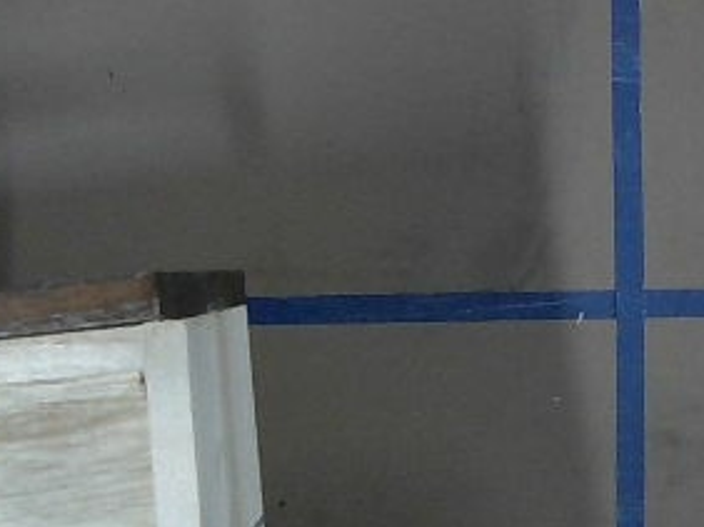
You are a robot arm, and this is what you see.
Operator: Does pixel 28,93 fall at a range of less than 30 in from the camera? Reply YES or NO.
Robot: YES
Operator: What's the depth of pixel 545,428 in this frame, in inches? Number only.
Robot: 15.9
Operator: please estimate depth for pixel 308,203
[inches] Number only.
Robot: 15.9
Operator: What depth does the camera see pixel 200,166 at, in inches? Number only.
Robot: 16.0
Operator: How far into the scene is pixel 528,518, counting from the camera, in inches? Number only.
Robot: 16.1
